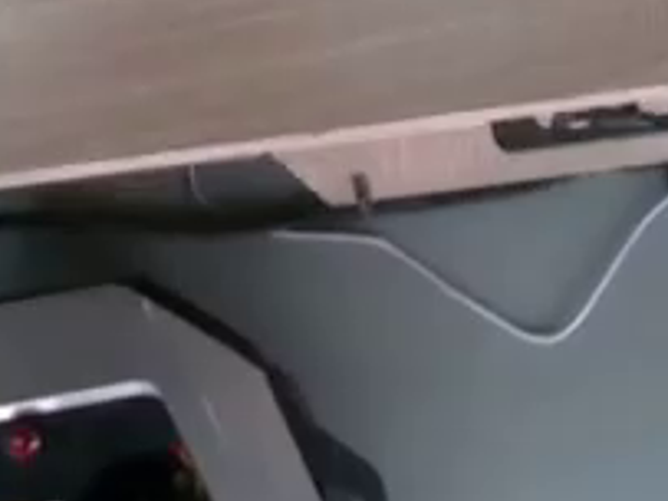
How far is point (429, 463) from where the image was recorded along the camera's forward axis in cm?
112.9

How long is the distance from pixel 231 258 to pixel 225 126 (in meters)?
0.744

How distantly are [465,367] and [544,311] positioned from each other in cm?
9.7

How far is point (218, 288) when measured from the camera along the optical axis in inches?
45.30

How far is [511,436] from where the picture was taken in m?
1.127

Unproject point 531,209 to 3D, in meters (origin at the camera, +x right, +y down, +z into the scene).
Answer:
(0.200, -0.046, 1.133)

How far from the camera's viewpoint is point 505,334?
113.3 cm

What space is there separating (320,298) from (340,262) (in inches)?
1.70

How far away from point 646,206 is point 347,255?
1.002 feet

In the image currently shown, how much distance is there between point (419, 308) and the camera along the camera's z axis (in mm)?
1140

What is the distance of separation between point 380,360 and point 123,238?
29.9 centimetres

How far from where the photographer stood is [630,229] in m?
1.129

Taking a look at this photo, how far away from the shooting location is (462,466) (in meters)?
1.128

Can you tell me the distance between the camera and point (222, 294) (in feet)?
3.773

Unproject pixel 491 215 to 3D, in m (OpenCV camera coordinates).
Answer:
(0.161, -0.039, 1.135)

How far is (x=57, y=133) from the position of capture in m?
0.414

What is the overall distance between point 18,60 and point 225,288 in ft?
2.442

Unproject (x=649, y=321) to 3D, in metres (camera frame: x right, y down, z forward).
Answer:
(0.313, 0.066, 1.129)
